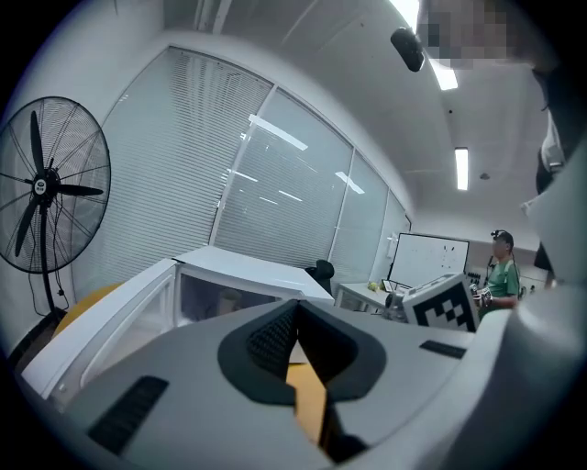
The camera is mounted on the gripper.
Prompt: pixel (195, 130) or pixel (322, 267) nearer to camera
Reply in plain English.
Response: Pixel (195, 130) is nearer the lens.

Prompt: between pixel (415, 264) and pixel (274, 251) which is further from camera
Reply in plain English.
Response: Pixel (415, 264) sits farther back.

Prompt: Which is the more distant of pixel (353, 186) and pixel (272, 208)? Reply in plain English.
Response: It's pixel (353, 186).

